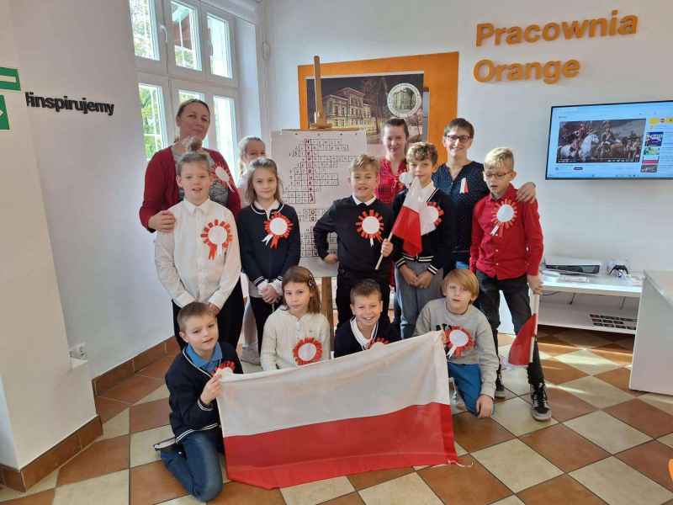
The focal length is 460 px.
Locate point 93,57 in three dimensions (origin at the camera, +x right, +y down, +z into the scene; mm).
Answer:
(-1360, -1092, 2574)

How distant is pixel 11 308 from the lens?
183cm

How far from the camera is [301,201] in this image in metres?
2.87

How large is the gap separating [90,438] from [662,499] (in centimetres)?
249

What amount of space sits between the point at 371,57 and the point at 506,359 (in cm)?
269

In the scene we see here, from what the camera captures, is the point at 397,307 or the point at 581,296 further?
the point at 581,296

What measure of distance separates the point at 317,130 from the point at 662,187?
2.56m

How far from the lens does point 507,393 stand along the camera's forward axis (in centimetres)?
262

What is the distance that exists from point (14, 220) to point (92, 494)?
115 cm

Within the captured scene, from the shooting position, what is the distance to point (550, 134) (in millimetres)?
3477

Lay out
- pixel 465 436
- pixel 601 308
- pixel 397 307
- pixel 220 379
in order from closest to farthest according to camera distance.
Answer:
pixel 220 379, pixel 465 436, pixel 397 307, pixel 601 308

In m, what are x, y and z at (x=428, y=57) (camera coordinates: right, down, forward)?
(0.76, -1.61, 3.79)

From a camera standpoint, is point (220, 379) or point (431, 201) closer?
point (220, 379)

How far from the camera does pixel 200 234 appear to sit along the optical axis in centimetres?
221

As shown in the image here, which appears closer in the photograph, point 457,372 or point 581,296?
point 457,372

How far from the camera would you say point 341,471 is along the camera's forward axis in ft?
6.33

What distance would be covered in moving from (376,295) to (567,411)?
4.12 feet

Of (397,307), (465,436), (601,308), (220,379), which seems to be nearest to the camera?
(220,379)

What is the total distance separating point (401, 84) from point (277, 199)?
2.06m

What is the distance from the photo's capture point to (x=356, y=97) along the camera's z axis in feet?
13.2

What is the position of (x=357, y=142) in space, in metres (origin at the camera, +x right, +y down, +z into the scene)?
(0.13, -0.70, 2.92)

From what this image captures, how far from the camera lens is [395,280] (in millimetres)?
2666

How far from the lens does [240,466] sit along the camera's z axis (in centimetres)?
192
